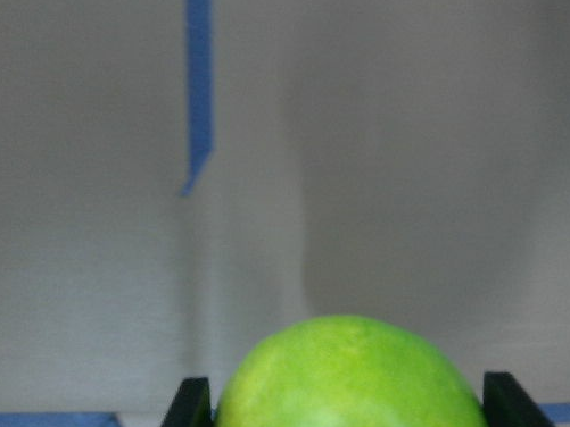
The bright lime-green round apple near (355, 403) lies at roughly 6.0 in from the camera.
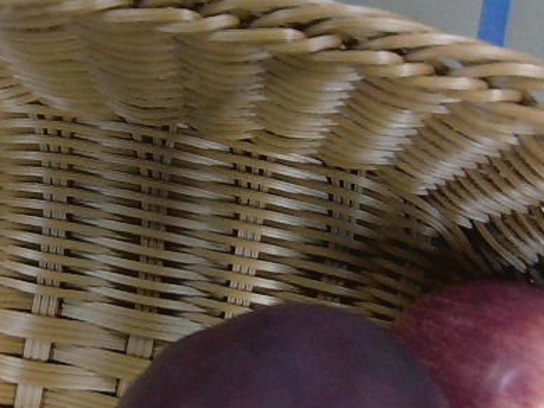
The spot at (181, 31) lies at roughly 6.2 in from the camera.
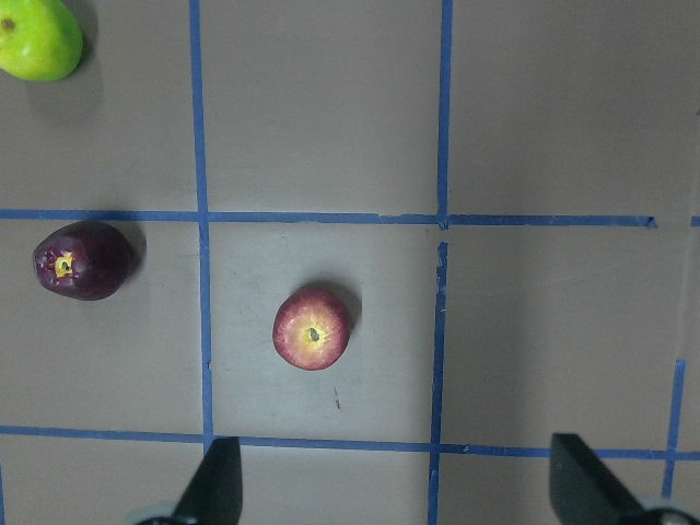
The dark purple apple near (82, 259) lies at roughly 17.5 in from the camera.
